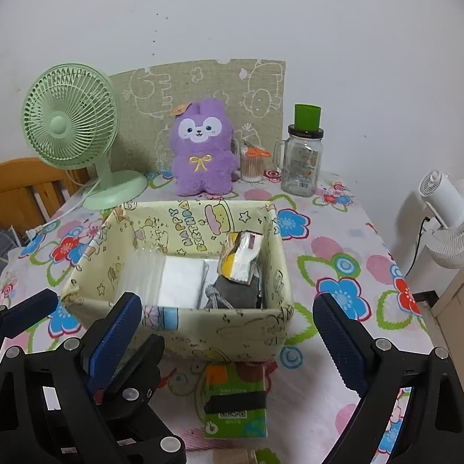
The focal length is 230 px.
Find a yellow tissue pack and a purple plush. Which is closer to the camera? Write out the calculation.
Yellow tissue pack: pixel (239, 260), depth ≈ 21.7 cm
Purple plush: pixel (204, 147), depth ≈ 43.9 cm
Compare the depths: 21.7 < 43.9
Closer to the camera: yellow tissue pack
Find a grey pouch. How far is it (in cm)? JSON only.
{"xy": [236, 294], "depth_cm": 21.5}
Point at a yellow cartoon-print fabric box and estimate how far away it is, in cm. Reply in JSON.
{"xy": [228, 328], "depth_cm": 15.6}
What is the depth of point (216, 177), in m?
0.455
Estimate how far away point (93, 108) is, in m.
0.305
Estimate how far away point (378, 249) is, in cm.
33.0
